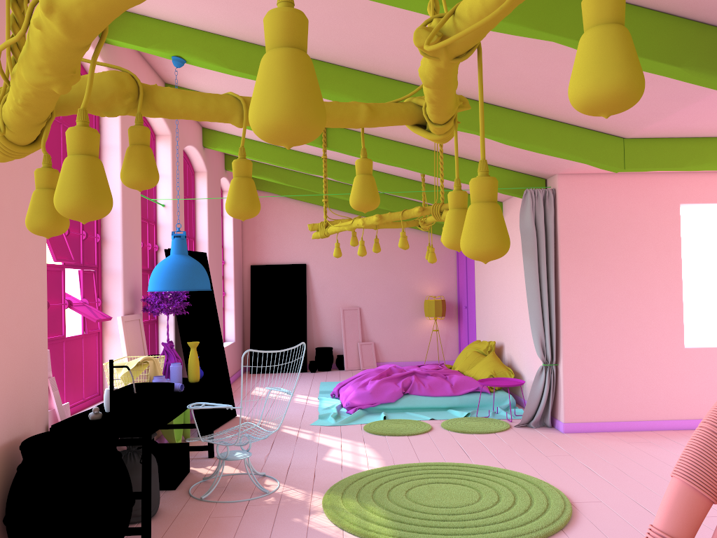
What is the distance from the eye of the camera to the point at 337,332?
1296 cm

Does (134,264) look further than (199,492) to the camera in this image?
Yes

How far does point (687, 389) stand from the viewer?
706 cm

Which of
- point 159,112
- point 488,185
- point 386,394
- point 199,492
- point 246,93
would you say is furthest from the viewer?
point 386,394

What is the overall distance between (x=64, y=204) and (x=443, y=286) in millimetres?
12163

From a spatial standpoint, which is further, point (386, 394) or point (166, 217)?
point (386, 394)

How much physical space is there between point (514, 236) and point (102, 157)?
18.2 ft

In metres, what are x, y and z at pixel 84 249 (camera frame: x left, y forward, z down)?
(2.36, 5.35, -0.23)

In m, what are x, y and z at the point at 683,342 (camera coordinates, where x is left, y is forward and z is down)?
(-3.69, 7.07, 0.75)

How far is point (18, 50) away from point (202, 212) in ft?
26.3

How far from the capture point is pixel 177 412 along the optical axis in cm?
491

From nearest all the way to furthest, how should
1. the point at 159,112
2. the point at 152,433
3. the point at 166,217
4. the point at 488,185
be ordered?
the point at 488,185, the point at 159,112, the point at 152,433, the point at 166,217

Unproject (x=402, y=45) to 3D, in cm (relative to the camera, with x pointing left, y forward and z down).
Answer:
(-33, 456, -170)

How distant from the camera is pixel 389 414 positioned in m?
8.22

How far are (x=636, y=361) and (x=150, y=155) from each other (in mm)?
6654

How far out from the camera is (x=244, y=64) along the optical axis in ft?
17.3

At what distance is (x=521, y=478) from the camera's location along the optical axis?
5.26 meters

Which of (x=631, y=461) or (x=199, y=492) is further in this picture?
(x=631, y=461)

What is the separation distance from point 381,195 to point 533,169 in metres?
4.38

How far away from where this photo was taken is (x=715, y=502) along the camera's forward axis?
2.64ft

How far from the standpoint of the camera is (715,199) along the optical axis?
7.11 metres

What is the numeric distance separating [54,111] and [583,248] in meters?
6.41

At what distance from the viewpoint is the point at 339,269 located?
13.0 meters
